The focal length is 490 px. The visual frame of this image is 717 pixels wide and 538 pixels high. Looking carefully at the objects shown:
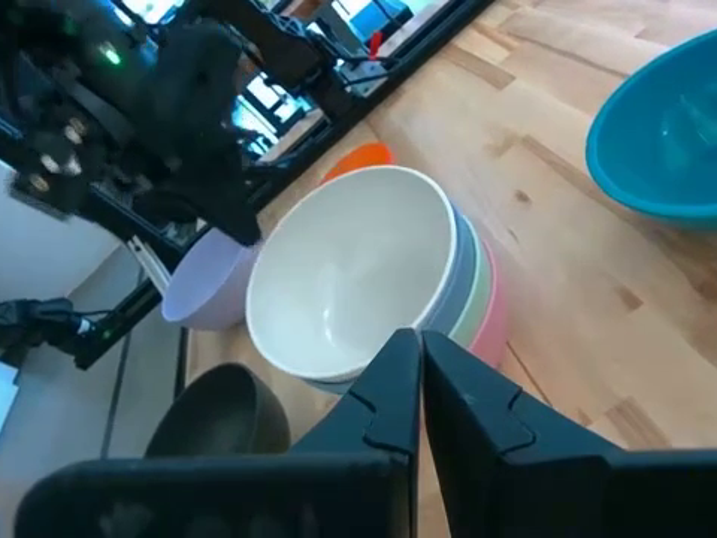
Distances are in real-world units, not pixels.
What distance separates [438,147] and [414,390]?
20.08 inches

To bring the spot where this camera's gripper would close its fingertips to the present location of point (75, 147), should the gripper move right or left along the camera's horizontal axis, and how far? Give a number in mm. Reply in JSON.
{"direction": "left", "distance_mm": 165}

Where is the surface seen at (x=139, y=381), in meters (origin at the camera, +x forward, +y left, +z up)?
(2.773, 1.215, -0.628)

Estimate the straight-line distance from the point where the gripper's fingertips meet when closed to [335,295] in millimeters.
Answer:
253

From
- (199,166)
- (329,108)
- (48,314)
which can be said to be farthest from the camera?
(48,314)

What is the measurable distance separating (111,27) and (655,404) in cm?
36.5

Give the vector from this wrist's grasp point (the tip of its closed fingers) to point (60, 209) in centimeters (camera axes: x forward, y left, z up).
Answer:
(15.6, 17.3, 4.9)

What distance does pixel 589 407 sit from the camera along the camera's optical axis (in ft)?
0.932

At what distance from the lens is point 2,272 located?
388.8cm

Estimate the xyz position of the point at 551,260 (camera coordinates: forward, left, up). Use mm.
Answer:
(362, -147, 6)

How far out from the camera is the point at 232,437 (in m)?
0.450

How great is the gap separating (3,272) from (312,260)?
14.613ft

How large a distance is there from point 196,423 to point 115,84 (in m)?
0.305

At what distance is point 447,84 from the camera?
2.054ft

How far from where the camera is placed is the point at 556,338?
1.061 ft

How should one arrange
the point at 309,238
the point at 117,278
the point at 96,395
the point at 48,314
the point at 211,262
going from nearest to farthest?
1. the point at 309,238
2. the point at 211,262
3. the point at 48,314
4. the point at 96,395
5. the point at 117,278

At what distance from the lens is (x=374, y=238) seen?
349mm

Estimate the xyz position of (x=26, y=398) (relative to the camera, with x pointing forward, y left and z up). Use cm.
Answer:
(392.4, 259.4, -101.1)

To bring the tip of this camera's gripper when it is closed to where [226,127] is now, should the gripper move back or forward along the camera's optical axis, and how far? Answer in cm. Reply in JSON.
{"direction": "forward", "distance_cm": 18.6}

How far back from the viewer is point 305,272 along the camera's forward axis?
0.356m

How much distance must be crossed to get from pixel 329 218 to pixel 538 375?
0.179 m

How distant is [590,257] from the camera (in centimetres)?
34.0

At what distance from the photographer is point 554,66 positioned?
49.8cm

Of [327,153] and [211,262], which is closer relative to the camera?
[211,262]

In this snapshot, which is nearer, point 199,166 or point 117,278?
point 199,166

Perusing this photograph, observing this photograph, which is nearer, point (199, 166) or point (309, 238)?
point (199, 166)

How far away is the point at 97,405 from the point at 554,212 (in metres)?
3.184
